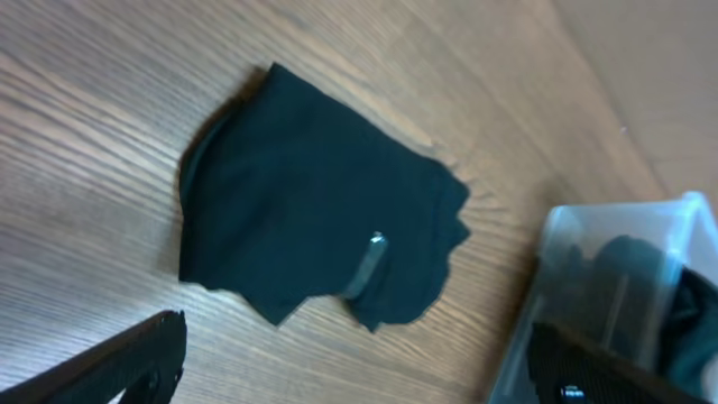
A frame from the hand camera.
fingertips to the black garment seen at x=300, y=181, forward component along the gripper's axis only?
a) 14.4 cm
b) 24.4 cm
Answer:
a) 14.4 cm
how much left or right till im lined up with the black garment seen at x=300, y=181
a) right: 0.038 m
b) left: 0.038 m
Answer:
b) left: 0.038 m
